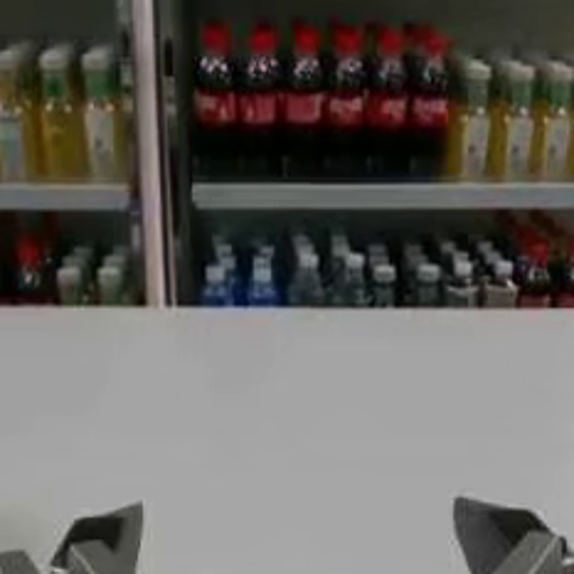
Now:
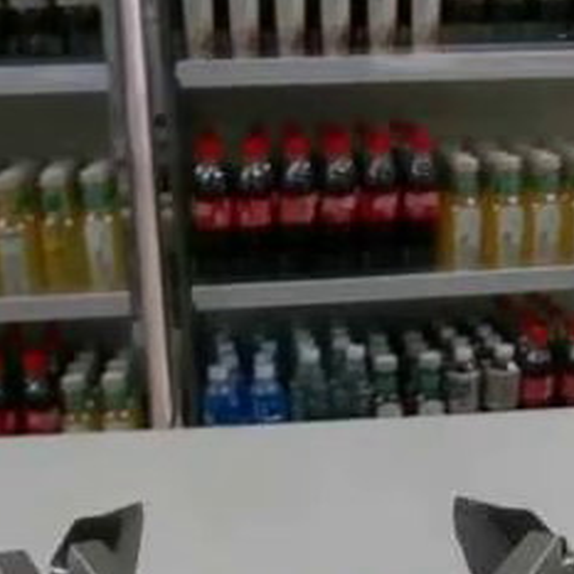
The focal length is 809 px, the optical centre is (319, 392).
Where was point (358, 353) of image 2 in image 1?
[357, 262]
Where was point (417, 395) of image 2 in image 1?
[413, 307]
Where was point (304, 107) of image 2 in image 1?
[315, 1]
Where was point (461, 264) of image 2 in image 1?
[467, 176]
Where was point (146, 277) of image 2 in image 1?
[146, 171]
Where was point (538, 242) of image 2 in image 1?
[546, 158]
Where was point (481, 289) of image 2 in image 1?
[485, 203]
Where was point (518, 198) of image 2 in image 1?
[529, 110]
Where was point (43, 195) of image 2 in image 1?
[42, 79]
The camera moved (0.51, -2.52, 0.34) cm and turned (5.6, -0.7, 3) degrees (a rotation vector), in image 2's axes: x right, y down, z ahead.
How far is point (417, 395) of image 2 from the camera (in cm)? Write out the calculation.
Same point in image 1: (413, 307)
Lens distortion: small
Corrected for the turn = (413, 307) rotated by (-5.6, 0.7, -3) degrees = (420, 381)
Shift in y = 381 - 395 = -14 px
Pixels from centre = 381 - 392 = -11 px
Depth = (focal length * move down - pixels from centre * move ahead) / shift = (809 * (-2.52) - (-11) * 0.34) / (-14) = (-2038.68 - (-3.74)) / (-14) = -2034.94 / (-14) = 145.4 cm
